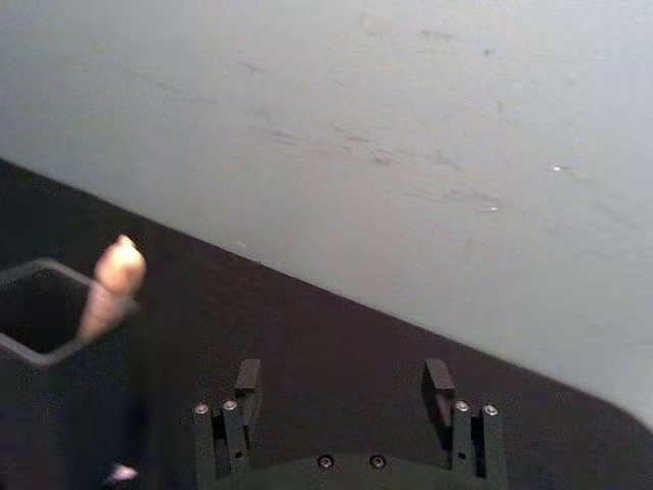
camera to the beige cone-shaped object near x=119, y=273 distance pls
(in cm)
about 17.7 centimetres
